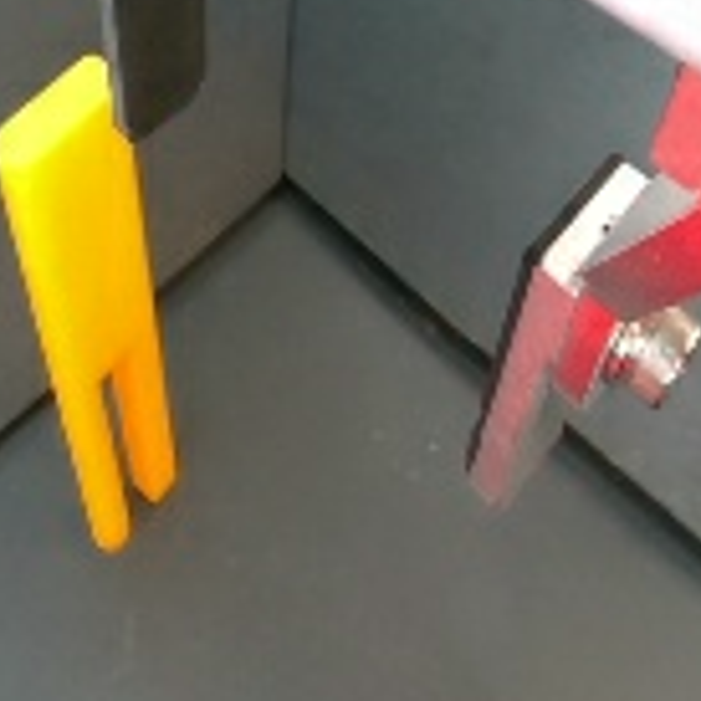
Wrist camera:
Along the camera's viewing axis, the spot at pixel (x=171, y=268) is 37.8 cm out.
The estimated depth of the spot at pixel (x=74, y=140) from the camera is 21.2 cm.
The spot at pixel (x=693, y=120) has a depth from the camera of 10.0 cm.
